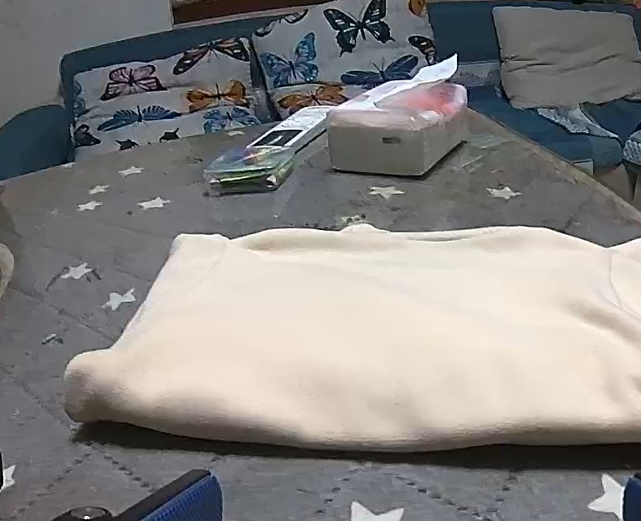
<question>Give me the range from the camera to the folded garment seen at (397, 341). Answer in millimeters.</question>
<answer>243 mm</answer>
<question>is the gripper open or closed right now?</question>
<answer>it's open, with its blue-edged jaws spread wide apart at the bottom of the view.</answer>
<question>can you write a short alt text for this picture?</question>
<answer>a folded cream-coloured cloth item lies on a grey star-patterned table cover, with blue sofas and cushions behind it.</answer>
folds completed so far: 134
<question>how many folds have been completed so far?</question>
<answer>134 folds</answer>
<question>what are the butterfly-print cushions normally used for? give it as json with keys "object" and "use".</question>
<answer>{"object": "butterfly-print cushions", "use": "leaning on for comfort and decorating a sofa"}</answer>
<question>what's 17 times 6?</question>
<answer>it's 102</answer>
<question>From the camera, how far is the small case seen at (251, 170) (millimeters)?</question>
<answer>499 mm</answer>
